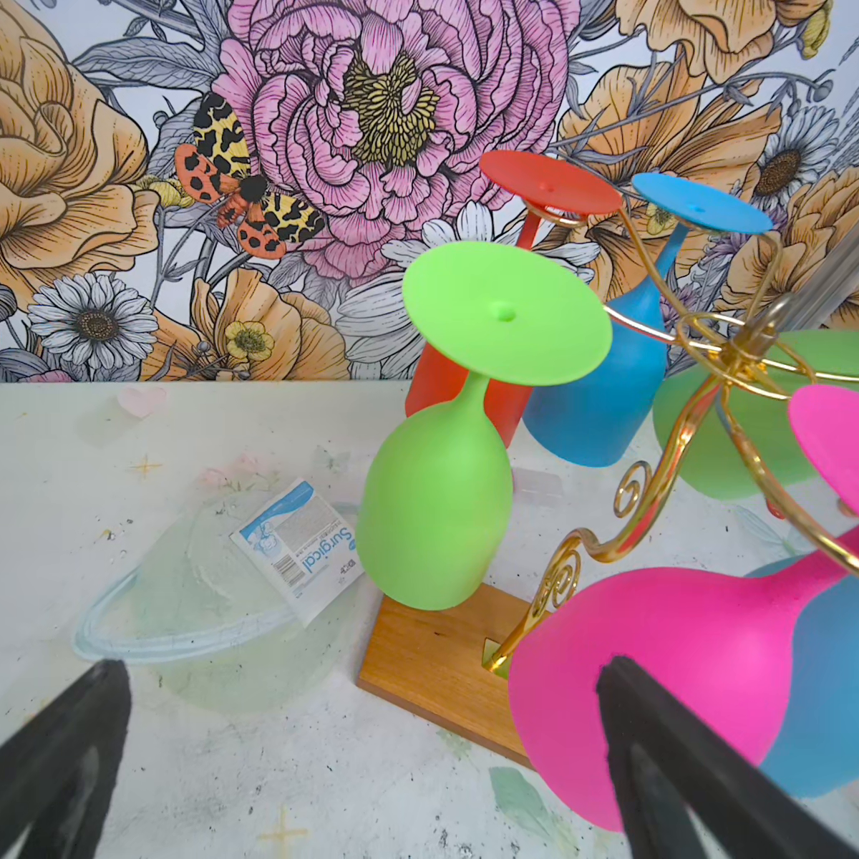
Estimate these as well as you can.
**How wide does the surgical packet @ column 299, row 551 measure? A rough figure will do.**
Probably around 9 cm.

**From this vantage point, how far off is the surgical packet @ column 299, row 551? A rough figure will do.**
Close to 46 cm.

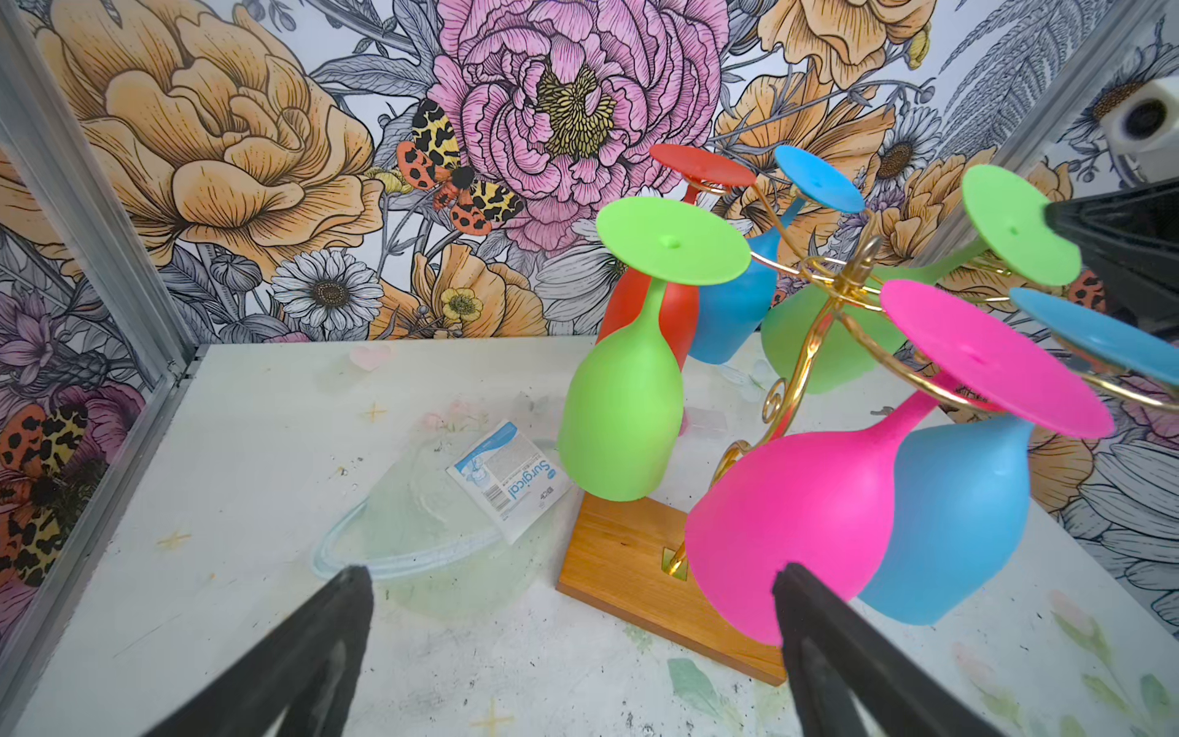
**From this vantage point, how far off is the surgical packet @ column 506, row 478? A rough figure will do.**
Close to 47 cm.

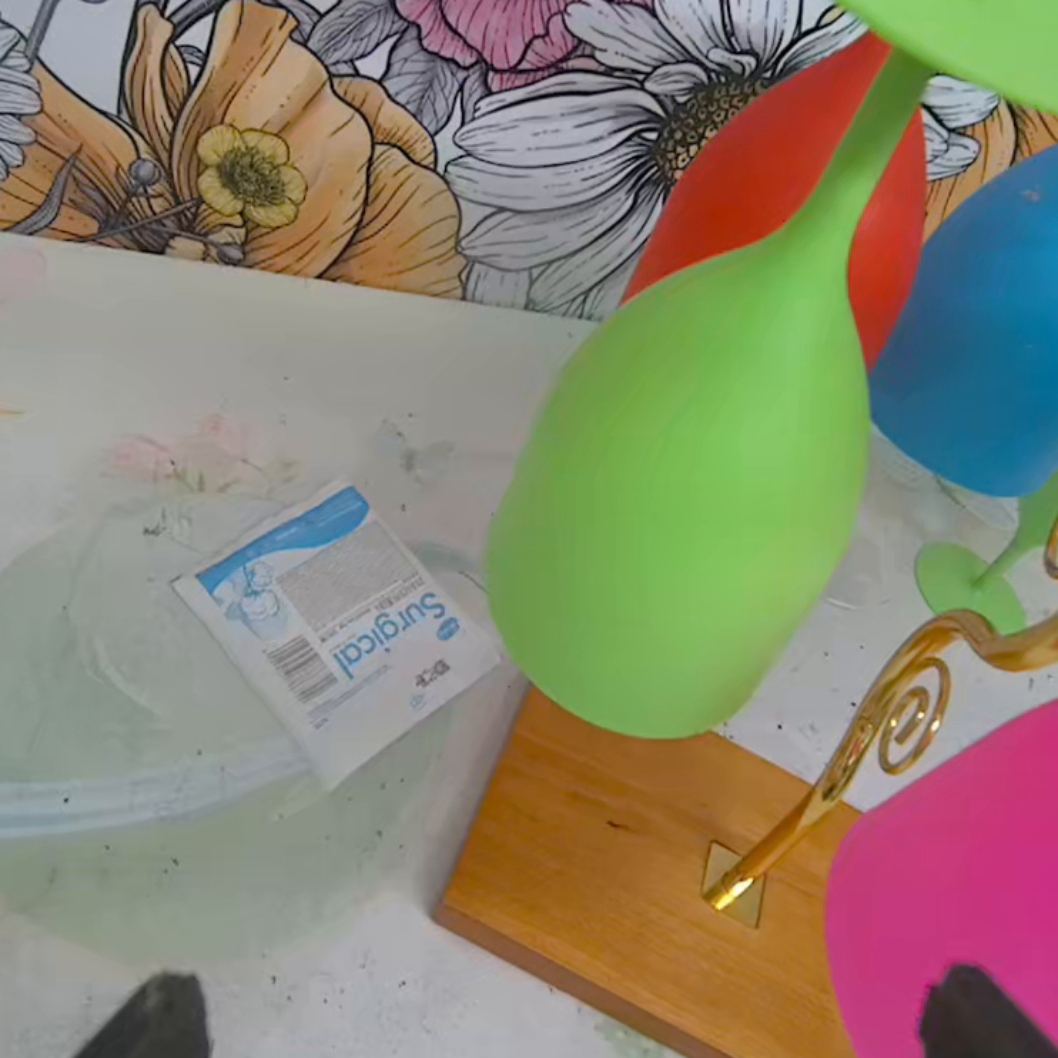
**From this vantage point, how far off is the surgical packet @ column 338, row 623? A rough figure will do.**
Close to 42 cm.

